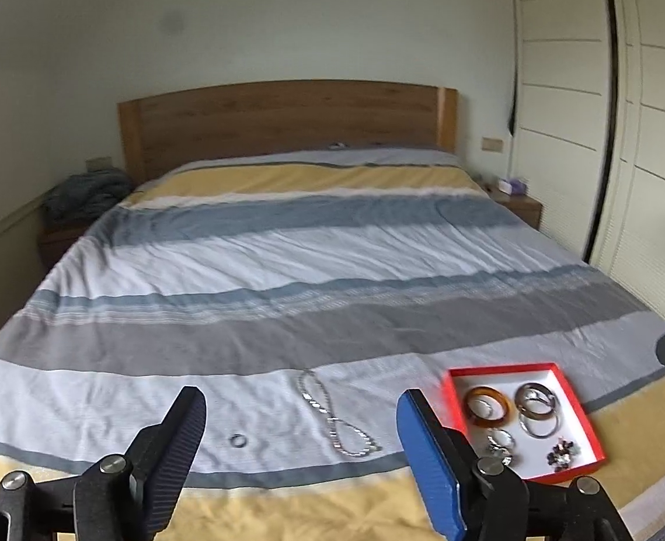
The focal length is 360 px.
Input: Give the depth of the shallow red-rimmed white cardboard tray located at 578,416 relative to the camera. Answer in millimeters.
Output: 418 mm
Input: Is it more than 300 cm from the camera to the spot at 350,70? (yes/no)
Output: no
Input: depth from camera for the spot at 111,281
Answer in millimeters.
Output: 780 mm
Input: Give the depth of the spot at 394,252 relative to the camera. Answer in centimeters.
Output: 94.2 cm
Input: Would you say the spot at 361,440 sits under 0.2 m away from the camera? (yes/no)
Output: no
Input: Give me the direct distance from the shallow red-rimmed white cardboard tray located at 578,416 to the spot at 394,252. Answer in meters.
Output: 0.620 m
